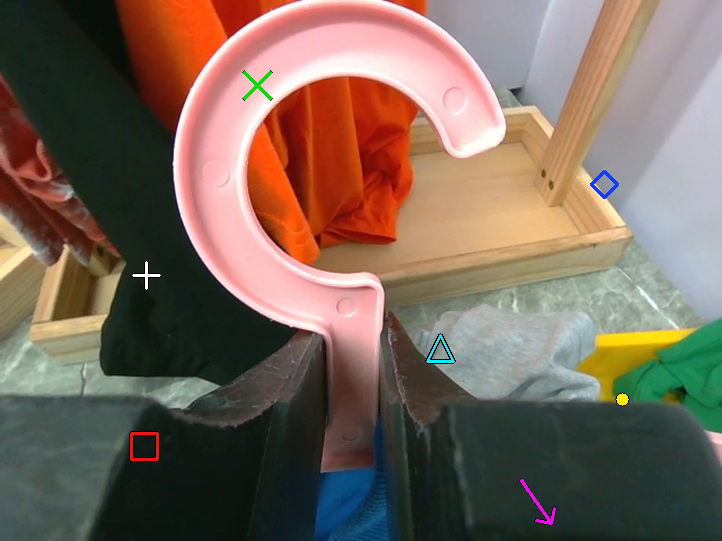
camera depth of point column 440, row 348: 32.9 cm.
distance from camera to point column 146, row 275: 22.5 cm.
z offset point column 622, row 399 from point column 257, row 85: 28.4 cm.
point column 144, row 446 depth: 3.2 cm.
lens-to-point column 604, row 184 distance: 58.8 cm.
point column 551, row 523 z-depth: 2.8 cm.
